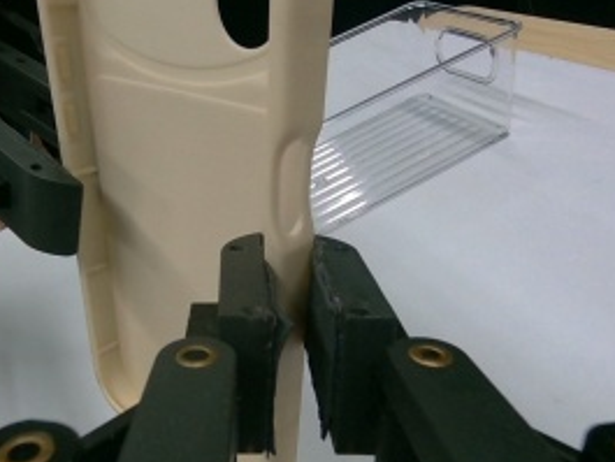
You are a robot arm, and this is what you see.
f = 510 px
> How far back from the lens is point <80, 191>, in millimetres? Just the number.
114
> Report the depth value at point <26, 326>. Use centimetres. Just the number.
31.0
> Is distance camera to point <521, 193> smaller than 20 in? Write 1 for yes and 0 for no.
1
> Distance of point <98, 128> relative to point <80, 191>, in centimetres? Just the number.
1.6
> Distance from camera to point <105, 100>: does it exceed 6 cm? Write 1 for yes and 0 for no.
1
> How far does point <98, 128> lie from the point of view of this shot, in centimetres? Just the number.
11.7
